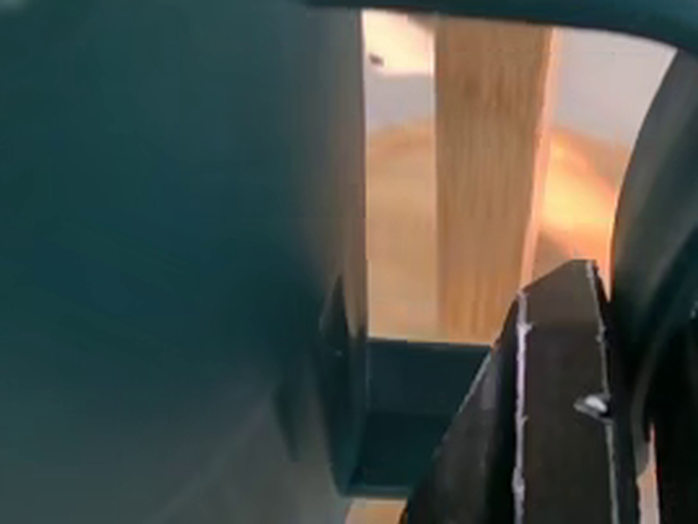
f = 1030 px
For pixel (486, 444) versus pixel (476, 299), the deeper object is pixel (476, 299).
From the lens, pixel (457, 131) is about 19.3 cm away.
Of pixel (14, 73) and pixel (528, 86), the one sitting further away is pixel (528, 86).
